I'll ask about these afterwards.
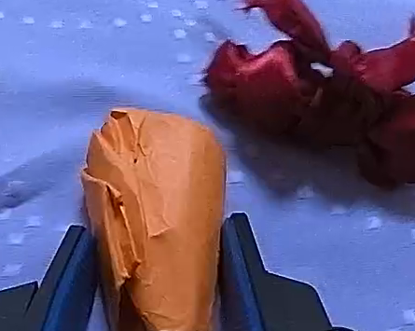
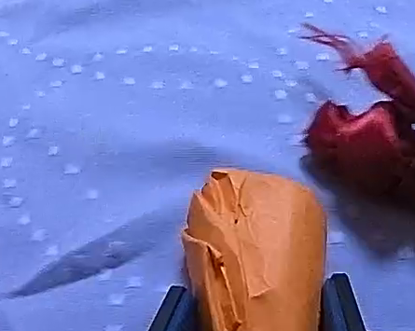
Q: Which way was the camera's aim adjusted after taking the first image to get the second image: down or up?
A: Up.
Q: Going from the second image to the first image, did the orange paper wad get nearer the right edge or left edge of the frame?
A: Left edge.
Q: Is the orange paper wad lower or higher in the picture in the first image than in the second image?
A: Higher.
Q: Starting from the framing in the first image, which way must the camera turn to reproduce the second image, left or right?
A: Left.
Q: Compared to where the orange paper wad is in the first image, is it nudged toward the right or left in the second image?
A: Right.
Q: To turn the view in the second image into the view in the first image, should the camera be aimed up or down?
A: Down.
